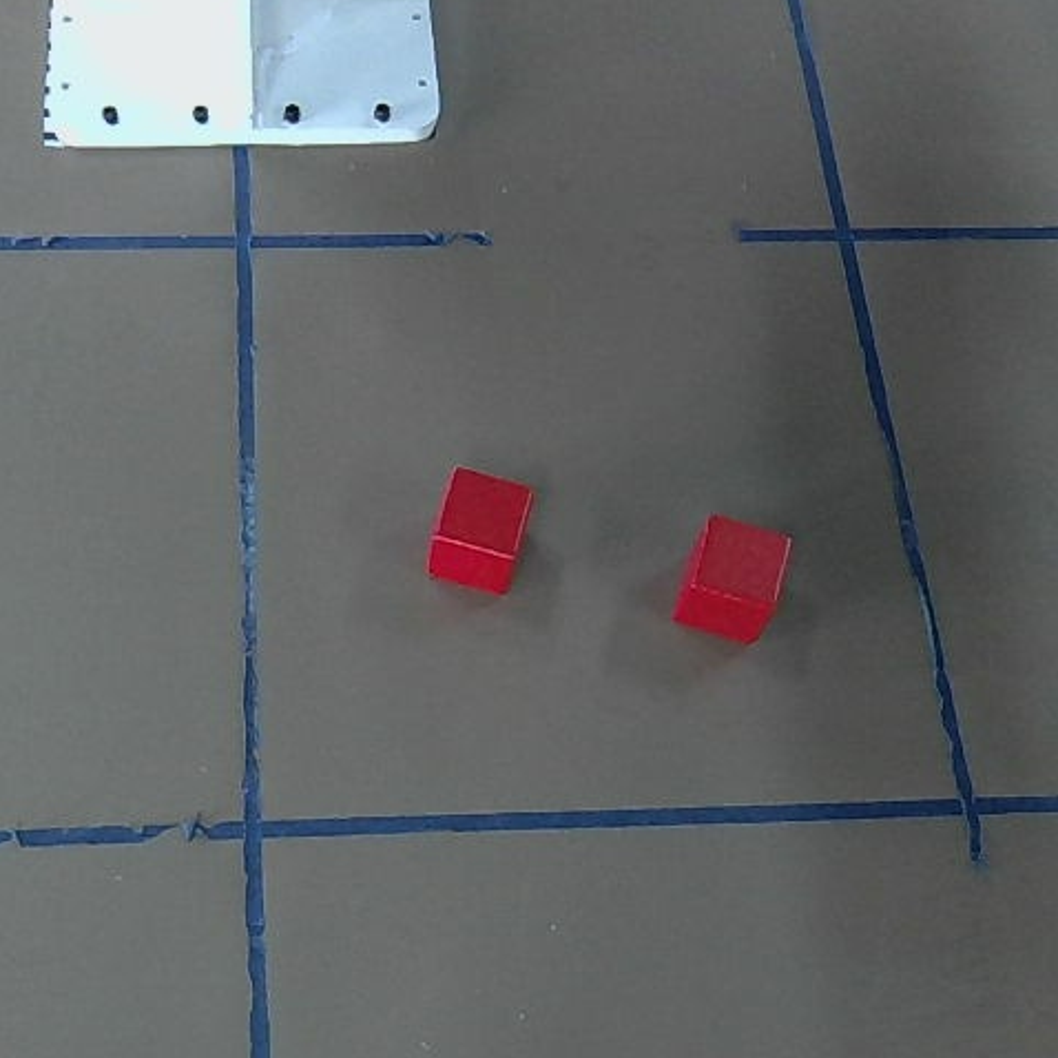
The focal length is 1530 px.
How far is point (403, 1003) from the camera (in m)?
0.802
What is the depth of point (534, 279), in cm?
100.0
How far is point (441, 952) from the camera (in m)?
0.814
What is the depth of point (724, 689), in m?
0.883
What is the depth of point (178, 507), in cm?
91.7
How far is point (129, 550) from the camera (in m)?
0.902
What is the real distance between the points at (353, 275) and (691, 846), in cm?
42.4
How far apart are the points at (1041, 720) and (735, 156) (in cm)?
43.8
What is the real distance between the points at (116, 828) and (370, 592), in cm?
20.2
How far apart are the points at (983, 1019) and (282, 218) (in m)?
0.644
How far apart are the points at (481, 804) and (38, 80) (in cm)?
58.8
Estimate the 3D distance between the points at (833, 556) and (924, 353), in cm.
17.2
